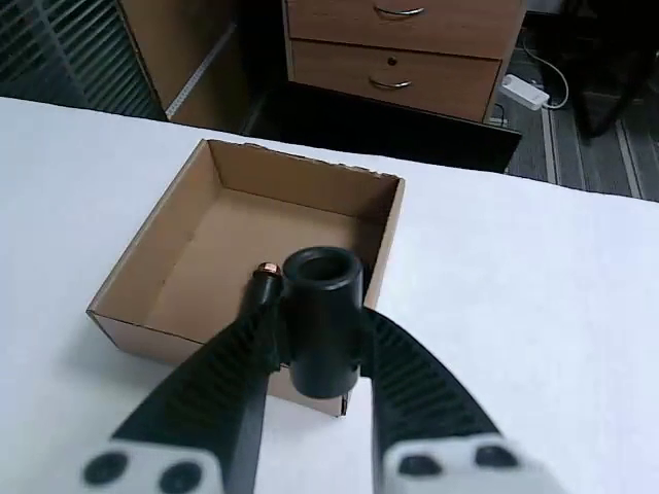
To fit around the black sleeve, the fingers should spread 0.022 meters.
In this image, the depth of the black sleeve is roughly 0.118 meters.
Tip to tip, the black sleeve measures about 0.044 meters.
